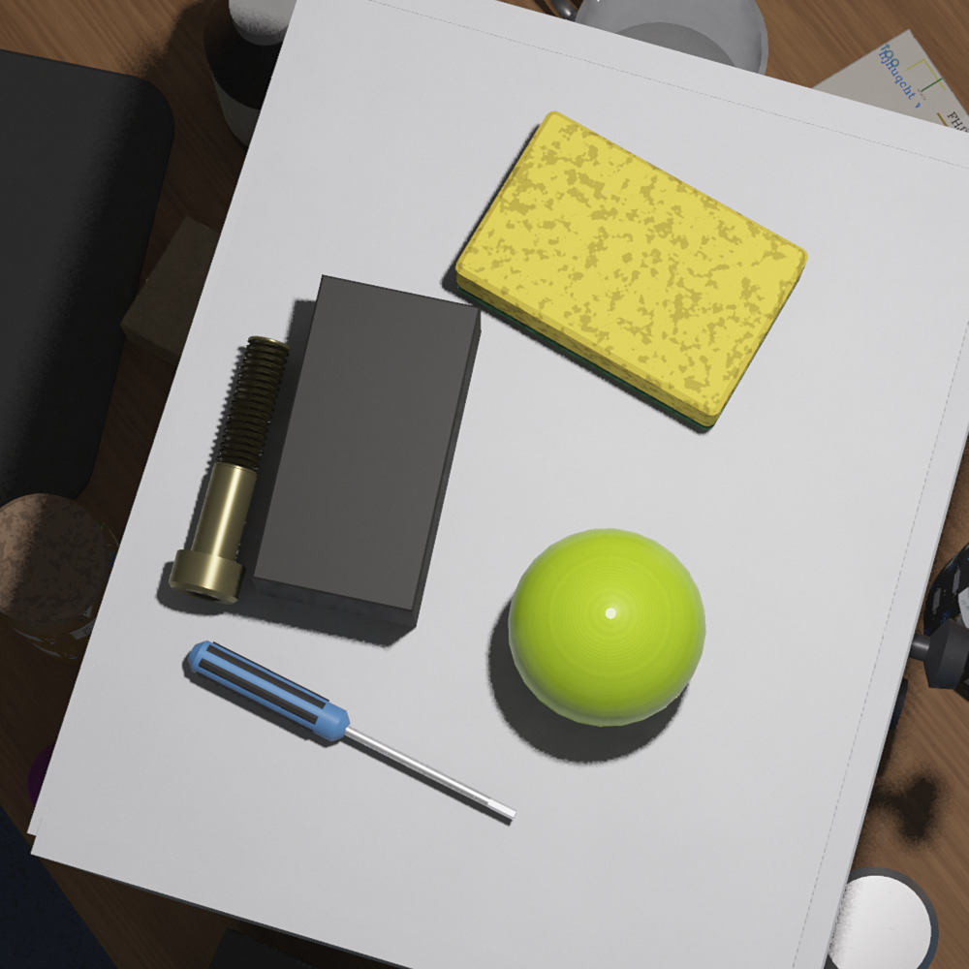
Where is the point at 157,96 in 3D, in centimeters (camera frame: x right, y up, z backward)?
(-15.9, 18.9, -136.2)

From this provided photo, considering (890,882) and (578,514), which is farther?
(890,882)

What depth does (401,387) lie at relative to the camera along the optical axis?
0.953 metres

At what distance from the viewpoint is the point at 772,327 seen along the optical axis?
3.268ft

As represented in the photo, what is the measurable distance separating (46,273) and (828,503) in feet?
1.648

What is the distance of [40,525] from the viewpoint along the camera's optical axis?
3.918ft

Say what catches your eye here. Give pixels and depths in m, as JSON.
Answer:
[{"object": "sponge", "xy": [630, 269], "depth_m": 0.971}, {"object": "box", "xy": [367, 451], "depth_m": 0.949}]

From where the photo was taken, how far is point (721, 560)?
3.217ft

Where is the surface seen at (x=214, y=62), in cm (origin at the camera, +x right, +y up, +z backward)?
(-12.2, 19.1, -126.7)

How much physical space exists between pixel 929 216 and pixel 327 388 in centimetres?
22.8

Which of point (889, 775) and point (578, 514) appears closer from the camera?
point (578, 514)

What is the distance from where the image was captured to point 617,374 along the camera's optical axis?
0.982 m

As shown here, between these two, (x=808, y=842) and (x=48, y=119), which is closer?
(x=808, y=842)

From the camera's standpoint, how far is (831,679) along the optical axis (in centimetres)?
97.3

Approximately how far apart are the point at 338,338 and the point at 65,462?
1.323ft

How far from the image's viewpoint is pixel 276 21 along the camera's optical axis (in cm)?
122.9

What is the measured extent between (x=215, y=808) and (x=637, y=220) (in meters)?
0.251

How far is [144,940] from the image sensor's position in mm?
1298
